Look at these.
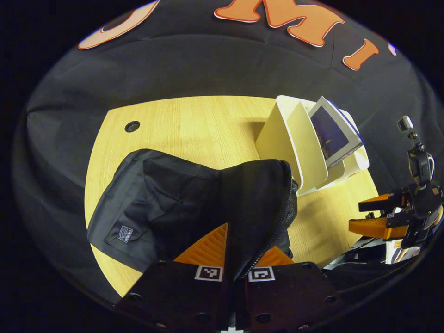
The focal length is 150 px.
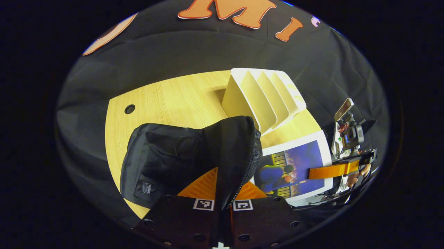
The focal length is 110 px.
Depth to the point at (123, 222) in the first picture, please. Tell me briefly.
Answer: It's about 22.0 cm away.
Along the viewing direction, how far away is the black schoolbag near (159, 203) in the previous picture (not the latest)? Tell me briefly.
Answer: Around 27.6 cm.
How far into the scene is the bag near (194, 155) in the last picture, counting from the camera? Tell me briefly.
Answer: Looks like 28.2 cm.
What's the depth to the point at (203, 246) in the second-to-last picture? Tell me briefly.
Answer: Approximately 9.6 cm.
